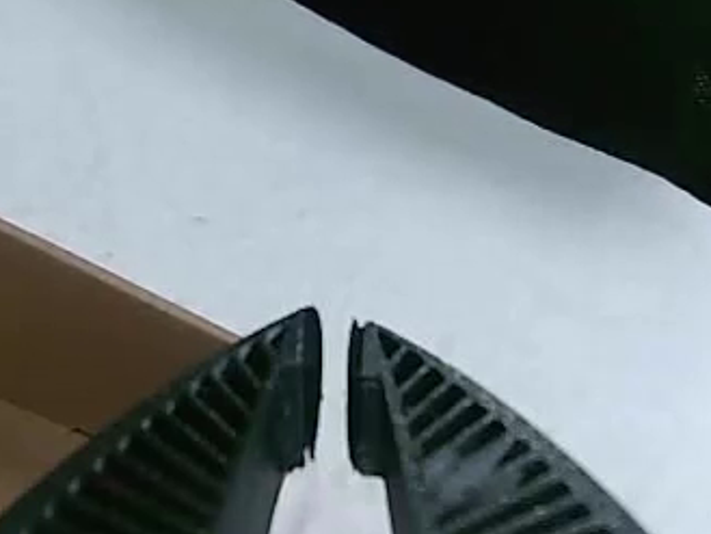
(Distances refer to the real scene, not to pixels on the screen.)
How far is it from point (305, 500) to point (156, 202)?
114 millimetres

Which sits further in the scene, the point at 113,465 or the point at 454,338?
the point at 454,338

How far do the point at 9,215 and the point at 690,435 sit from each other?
0.725ft

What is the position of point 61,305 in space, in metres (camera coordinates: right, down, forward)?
(-0.065, 0.008, 0.219)

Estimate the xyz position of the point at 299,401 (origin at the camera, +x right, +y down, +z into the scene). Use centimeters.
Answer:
(-0.7, 1.6, 12.2)

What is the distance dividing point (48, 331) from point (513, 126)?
0.831 feet

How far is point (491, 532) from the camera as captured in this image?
9.1 centimetres

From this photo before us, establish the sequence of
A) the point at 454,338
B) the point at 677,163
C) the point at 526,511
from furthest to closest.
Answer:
the point at 677,163
the point at 454,338
the point at 526,511

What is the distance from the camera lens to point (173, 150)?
13.36 inches

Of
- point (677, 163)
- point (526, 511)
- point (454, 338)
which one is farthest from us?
point (677, 163)

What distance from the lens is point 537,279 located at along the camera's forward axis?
0.348m

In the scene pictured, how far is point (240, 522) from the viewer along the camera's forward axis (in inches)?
4.07

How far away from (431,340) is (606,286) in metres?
0.087

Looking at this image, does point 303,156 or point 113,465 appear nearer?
point 113,465

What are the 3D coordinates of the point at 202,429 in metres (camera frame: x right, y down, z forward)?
(-0.016, 0.017, 0.106)

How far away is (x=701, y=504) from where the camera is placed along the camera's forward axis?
29.1 cm

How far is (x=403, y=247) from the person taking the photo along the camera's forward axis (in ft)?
1.110

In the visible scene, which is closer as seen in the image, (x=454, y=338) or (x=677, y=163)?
(x=454, y=338)

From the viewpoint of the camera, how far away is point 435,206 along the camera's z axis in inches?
14.25

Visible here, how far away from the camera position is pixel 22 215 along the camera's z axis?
0.970 feet

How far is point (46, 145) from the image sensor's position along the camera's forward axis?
0.321m

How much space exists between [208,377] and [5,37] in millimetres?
286

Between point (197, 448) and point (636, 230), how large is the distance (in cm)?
32.0
